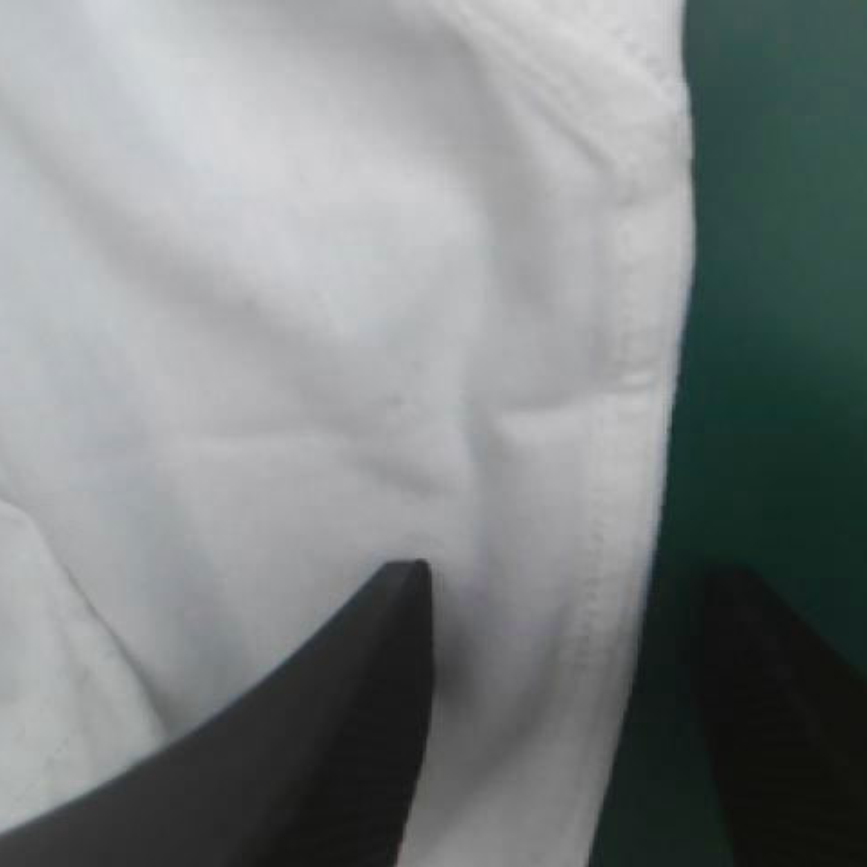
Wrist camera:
<question>My fingers vs the white fabric at pixel (336, 262): how far apart, left to right? A rough figure will do. Reply in plain English.</question>
<answer>For the white fabric at pixel (336, 262): 28 mm to the left.</answer>
<question>What vertical offset, in the gripper frame, lies between the white fabric at pixel (336, 262) and the gripper's approach axis? A rough figure will do. Tell me briefly.</question>
<answer>Just 49 mm up.</answer>
<question>How far is the white fabric at pixel (336, 262) from where the picture was taken? A rough figure will do. Tell me briefly.</question>
<answer>Close to 109 mm.</answer>
